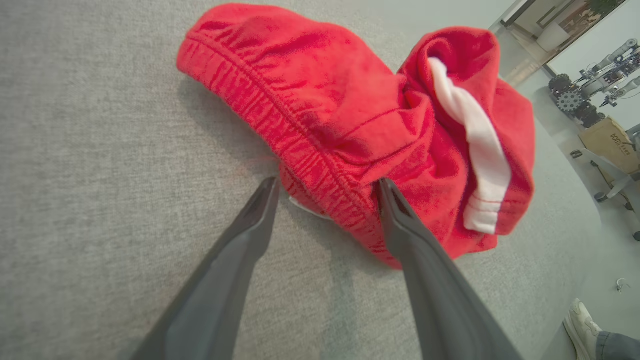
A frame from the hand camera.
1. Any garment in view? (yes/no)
Yes.
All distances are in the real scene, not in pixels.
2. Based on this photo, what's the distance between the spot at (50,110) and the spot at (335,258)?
13.3 centimetres.
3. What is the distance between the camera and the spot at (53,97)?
9.2 centimetres.
